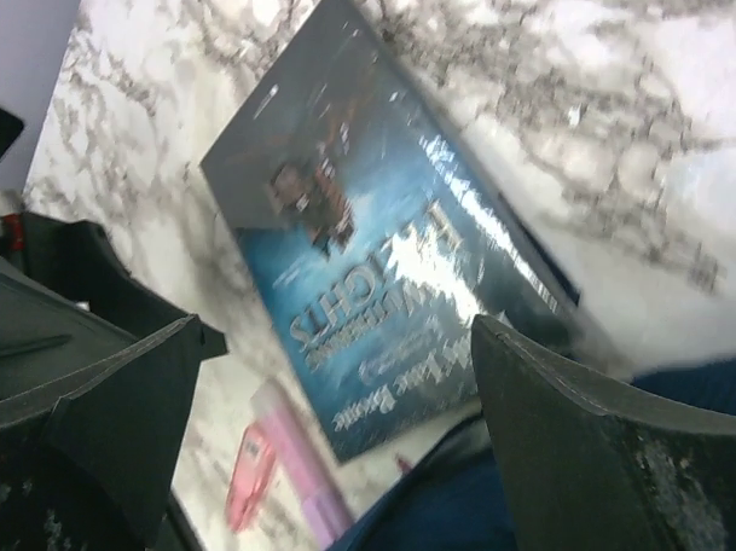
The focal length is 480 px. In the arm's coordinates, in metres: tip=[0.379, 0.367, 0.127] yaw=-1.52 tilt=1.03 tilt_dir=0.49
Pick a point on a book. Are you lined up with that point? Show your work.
Book: at (377, 236)
Where the gripper would land if lowered straight down: (446, 309)
Offset right in the image ≈ -0.037 m
Offset up in the image ≈ 0.036 m
Image right, in the arm's axes = (cos(yaw), sin(yaw)) = (cos(-1.52), sin(-1.52)) = (0.051, -0.999)
Image up, in the arm's axes = (-sin(yaw), cos(yaw)) = (0.999, 0.051)
Move = offset right * image right + offset up * image up = -0.037 * (0.051, -0.999) + 0.036 * (0.999, 0.051) = (0.034, 0.039) m
Target = tip + move = (0.379, 0.367) + (0.034, 0.039) = (0.413, 0.406) m
Length of the move = sqrt(0.034^2 + 0.039^2) = 0.052 m
Lined up (within 0.02 m)? 0.052 >= 0.02, so no
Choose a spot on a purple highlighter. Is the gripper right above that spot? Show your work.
Purple highlighter: at (323, 508)
Where the gripper would land if lowered straight down: (446, 309)
Offset right in the image ≈ -0.088 m
Offset up in the image ≈ -0.121 m
Image right, in the arm's axes = (cos(yaw), sin(yaw)) = (cos(-1.52), sin(-1.52)) = (0.051, -0.999)
Image up, in the arm's axes = (-sin(yaw), cos(yaw)) = (0.999, 0.051)
Move = offset right * image right + offset up * image up = -0.088 * (0.051, -0.999) + (-0.121) * (0.999, 0.051) = (-0.125, 0.082) m
Target = tip + move = (0.379, 0.367) + (-0.125, 0.082) = (0.254, 0.449) m
Length of the move = sqrt((-0.125)^2 + 0.082^2) = 0.149 m
Lined up (within 0.02 m)? 0.149 >= 0.02, so no
